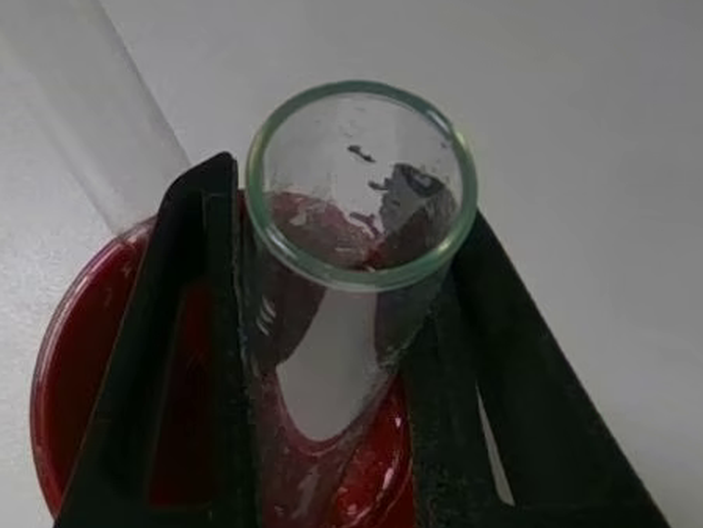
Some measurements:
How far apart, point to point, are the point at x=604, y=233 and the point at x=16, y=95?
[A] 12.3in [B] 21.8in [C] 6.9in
C

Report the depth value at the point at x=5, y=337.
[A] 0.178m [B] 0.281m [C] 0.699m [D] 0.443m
B

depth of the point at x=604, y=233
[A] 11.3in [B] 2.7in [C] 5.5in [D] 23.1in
A

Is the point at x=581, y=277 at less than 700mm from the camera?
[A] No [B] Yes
B

